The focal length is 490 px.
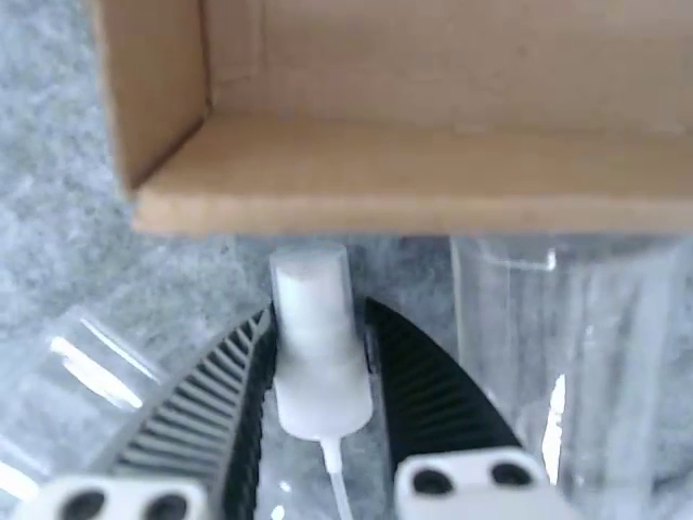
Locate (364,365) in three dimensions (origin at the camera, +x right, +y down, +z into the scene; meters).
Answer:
(0.005, 0.026, 0.122)

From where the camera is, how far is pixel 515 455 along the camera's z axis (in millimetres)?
78

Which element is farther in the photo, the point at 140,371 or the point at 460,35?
the point at 140,371

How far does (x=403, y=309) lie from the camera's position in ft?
0.398

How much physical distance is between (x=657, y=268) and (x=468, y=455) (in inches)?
2.86

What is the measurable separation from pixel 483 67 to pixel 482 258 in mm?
42

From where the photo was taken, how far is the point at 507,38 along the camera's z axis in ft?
0.322

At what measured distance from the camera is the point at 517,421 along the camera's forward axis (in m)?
0.134

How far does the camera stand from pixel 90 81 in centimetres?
10.1

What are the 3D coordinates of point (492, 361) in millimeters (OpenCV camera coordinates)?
(38, 25, 127)

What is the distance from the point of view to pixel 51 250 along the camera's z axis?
0.115 m

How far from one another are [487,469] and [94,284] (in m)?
0.097

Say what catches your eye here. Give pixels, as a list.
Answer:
- cardboard box [412, 174]

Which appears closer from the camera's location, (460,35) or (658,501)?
(460,35)

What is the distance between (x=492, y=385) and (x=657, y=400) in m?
0.045

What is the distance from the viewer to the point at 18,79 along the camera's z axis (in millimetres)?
100

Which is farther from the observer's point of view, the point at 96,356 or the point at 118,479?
the point at 96,356

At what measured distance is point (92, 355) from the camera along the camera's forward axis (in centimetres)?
12.7
